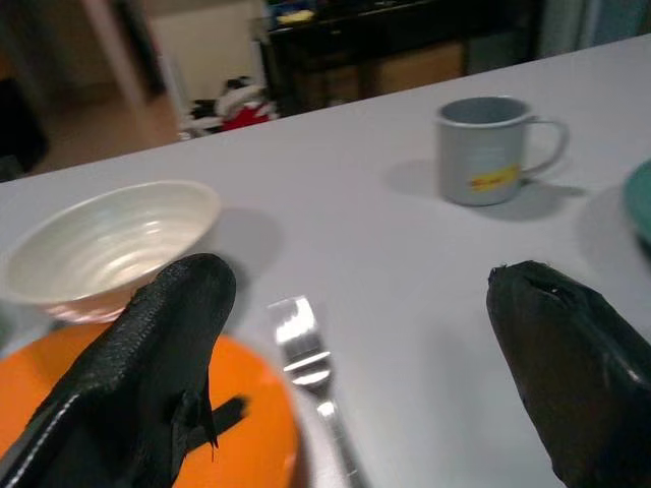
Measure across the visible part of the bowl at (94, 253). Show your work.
True size ~ 14.6 cm
Opposite edges: (37, 306), (173, 181)
Size in the image = sqrt((173 - 37)**2 + (306 - 181)**2) = 185 px
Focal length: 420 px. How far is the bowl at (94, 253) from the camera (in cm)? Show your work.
Distance from the camera = focal length * true size / size in the image = 420 * 14.6 / 185 = 33.1 cm
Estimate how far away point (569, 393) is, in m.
0.072
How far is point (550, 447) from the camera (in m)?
0.079
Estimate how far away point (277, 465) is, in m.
0.205
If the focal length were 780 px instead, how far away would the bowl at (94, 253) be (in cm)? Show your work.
Distance from the camera = focal length * true size / size in the image = 780 * 14.6 / 185 = 61.6 cm
